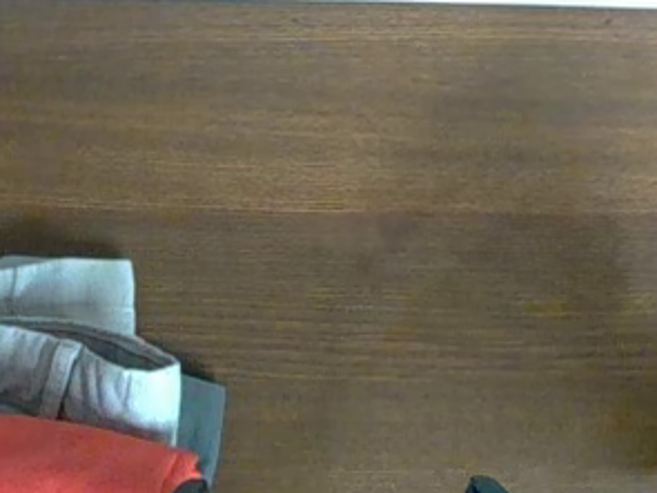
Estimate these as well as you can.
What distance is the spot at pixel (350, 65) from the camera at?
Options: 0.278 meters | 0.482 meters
0.482 meters

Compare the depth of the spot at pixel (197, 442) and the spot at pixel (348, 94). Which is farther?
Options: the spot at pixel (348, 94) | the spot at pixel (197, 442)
the spot at pixel (348, 94)

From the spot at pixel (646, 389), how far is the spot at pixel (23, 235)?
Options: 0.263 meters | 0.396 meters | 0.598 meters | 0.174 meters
0.396 meters

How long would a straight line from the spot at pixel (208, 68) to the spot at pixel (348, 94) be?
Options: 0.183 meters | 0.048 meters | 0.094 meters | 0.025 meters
0.094 meters

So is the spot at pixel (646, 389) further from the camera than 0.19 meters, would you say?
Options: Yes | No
Yes

